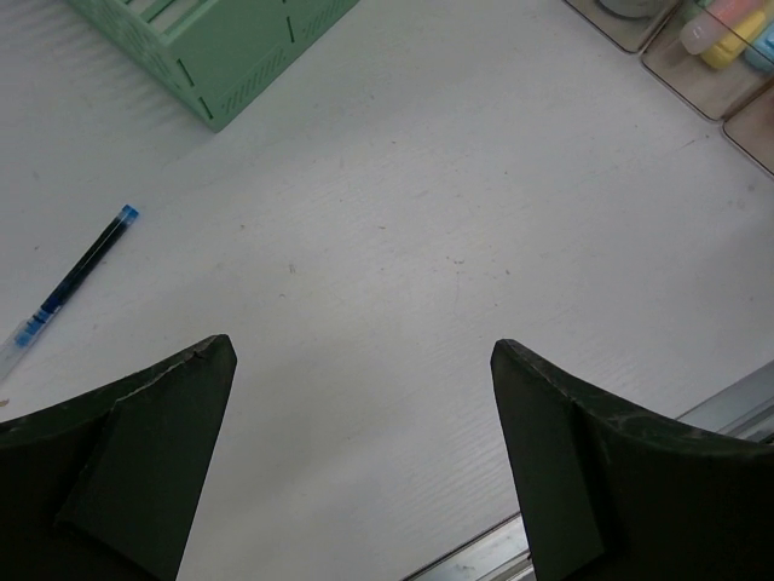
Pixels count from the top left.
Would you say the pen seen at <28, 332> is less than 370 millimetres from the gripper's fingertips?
yes

